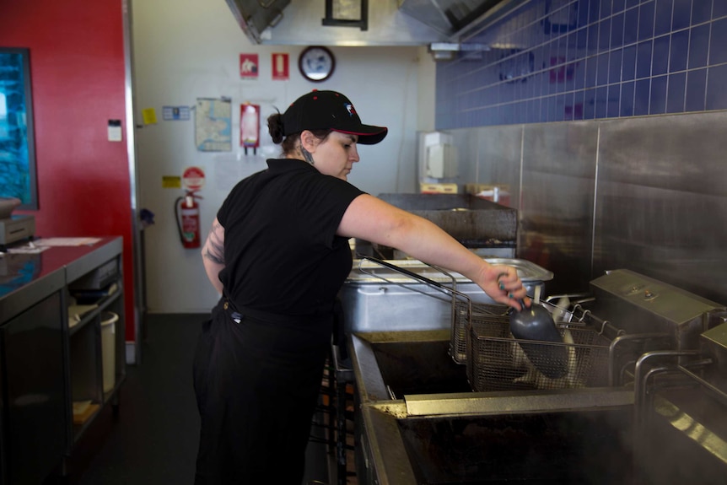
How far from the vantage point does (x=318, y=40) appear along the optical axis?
4.15 m

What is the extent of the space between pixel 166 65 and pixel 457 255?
15.0 feet

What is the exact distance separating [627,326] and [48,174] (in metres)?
3.75

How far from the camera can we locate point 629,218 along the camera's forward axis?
6.84 feet

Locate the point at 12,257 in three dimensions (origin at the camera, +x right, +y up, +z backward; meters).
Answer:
(-1.58, -0.07, -2.94)

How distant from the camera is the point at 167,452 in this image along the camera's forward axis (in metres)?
3.15

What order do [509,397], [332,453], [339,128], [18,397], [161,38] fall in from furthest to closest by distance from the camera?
[161,38]
[332,453]
[18,397]
[339,128]
[509,397]

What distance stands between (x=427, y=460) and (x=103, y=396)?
93.9 inches

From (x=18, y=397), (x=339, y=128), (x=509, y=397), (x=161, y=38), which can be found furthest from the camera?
(x=161, y=38)

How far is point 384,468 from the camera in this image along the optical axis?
121 centimetres

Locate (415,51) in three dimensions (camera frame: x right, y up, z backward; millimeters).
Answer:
(444, 1630, -5602)

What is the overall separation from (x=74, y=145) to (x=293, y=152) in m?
2.90

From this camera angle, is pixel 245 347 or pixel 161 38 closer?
pixel 245 347

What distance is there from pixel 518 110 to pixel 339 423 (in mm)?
1791

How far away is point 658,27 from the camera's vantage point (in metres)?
1.91

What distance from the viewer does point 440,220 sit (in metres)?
2.64

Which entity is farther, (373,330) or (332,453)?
(332,453)

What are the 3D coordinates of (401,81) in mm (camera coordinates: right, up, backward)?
(330, 1384, -5625)

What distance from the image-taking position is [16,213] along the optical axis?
4.21m

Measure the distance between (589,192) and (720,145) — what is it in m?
0.72

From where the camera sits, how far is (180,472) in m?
2.96

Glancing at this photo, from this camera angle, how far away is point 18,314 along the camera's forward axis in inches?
91.1

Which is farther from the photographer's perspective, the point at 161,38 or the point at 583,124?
the point at 161,38
